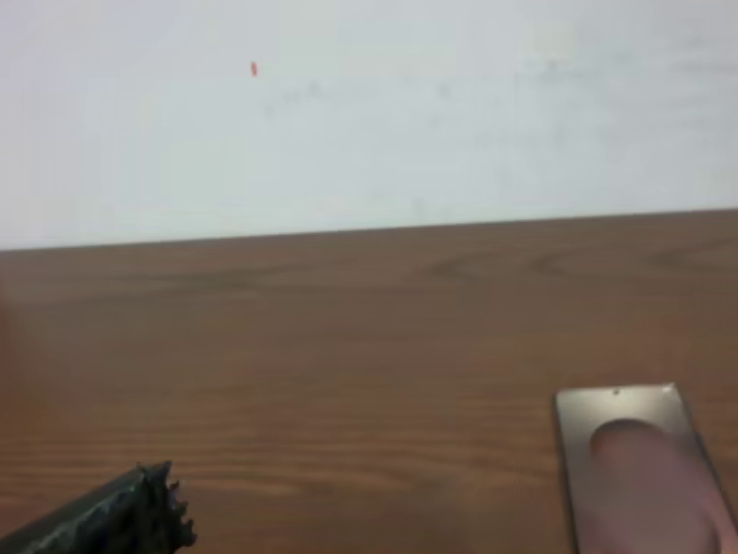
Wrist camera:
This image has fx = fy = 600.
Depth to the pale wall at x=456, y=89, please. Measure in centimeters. About 56.4 centimeters from the camera.
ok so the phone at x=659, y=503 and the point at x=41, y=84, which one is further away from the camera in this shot The more distant is the point at x=41, y=84.
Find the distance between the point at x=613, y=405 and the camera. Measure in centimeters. Looks like 33.5 centimeters.
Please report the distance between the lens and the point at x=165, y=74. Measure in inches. Around 23.9 inches.
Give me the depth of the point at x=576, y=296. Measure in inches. It's 18.3 inches away.
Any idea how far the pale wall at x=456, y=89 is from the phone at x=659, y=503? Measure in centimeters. approx 41.4 centimeters
